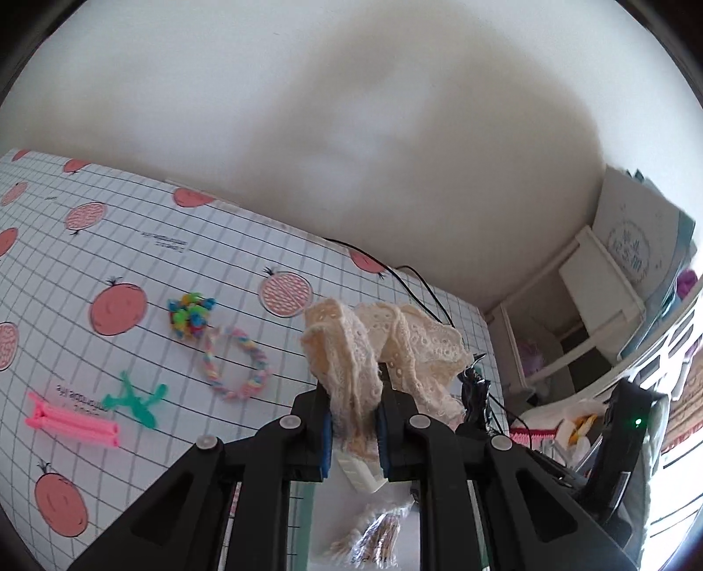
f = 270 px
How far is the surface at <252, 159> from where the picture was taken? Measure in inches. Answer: 14.6
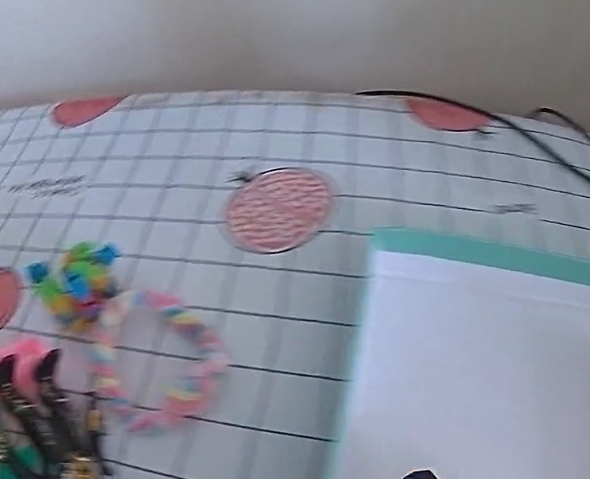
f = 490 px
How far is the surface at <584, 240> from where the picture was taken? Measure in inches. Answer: 10.6
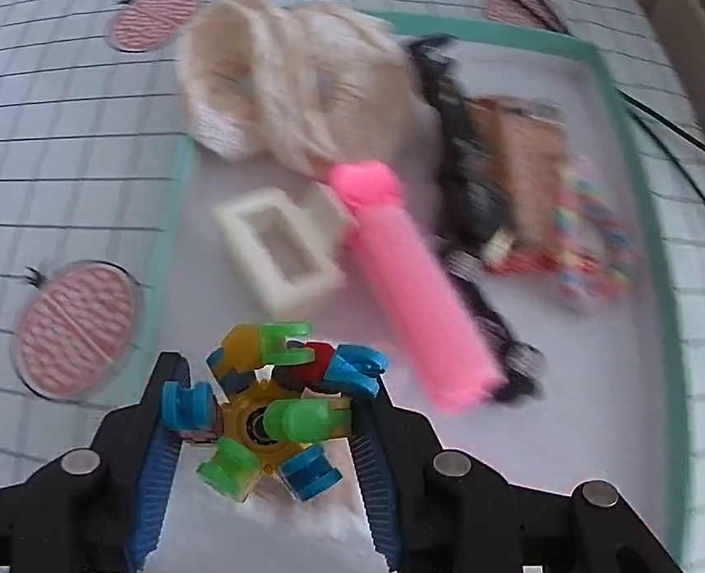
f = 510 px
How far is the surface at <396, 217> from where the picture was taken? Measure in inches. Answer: 7.9
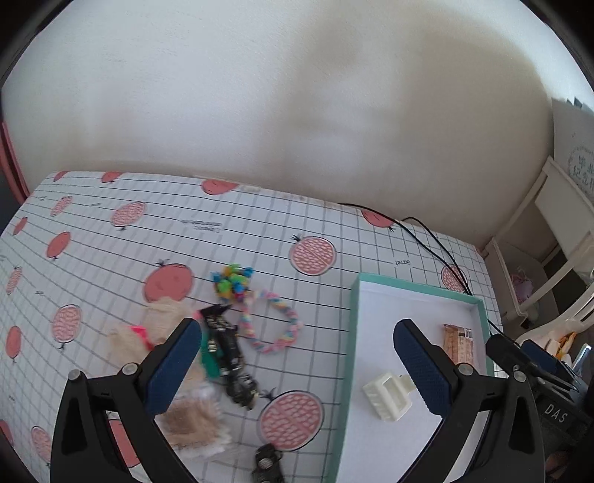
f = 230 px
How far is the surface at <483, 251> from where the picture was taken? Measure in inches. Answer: 18.2
